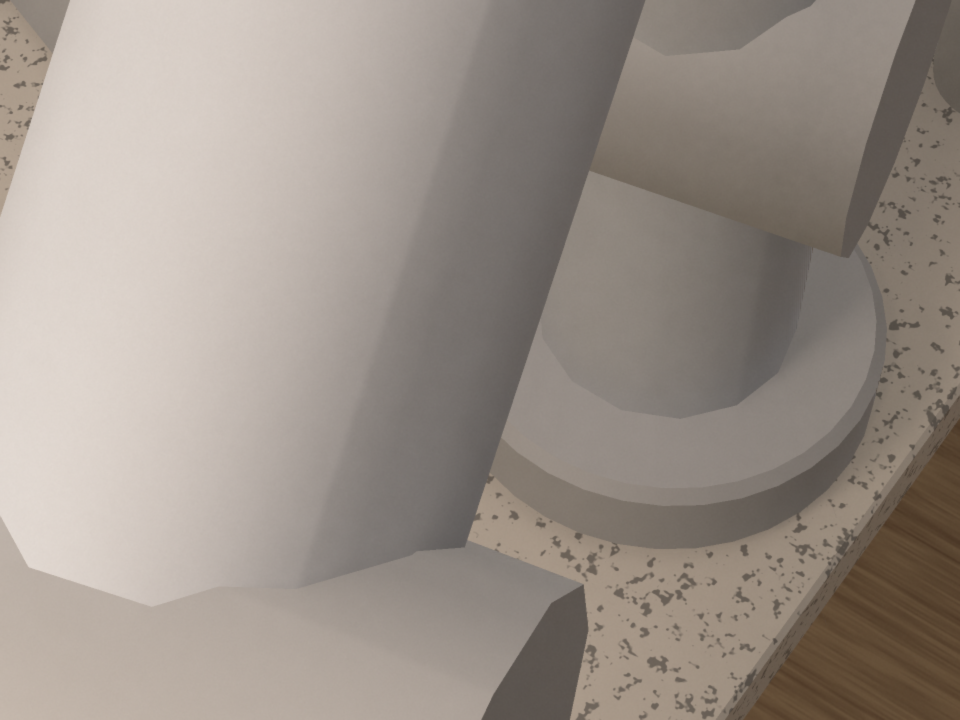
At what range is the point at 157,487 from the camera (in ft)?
1.17

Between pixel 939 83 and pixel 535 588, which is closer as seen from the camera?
pixel 535 588

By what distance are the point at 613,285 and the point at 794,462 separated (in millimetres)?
90

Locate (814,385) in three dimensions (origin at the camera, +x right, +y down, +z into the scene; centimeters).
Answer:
(10.7, 0.8, 81.3)

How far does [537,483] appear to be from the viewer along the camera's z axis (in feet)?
2.65

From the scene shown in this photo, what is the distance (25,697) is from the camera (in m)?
0.35

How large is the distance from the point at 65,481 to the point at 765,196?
0.35 meters

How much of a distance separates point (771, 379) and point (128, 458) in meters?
0.48

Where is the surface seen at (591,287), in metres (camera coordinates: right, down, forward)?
(0.034, -0.022, 0.766)

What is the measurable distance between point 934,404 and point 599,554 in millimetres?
128

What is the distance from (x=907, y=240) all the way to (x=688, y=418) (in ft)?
0.44

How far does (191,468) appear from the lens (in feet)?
1.17

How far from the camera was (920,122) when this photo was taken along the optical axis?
92.0 centimetres

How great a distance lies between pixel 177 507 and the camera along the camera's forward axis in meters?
0.36

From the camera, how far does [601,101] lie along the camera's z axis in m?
0.39

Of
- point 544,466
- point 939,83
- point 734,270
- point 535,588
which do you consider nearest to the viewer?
point 535,588

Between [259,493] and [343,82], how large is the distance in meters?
0.06

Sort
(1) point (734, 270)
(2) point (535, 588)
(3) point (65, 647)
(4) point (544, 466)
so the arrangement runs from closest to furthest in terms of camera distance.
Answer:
(3) point (65, 647), (2) point (535, 588), (1) point (734, 270), (4) point (544, 466)

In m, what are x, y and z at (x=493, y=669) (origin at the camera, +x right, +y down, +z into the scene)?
(0.002, 0.043, 0.354)

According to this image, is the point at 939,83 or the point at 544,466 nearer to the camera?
the point at 544,466

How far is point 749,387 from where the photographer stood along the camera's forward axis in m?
0.81

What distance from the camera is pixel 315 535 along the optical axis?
0.36 meters

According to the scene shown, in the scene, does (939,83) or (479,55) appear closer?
(479,55)
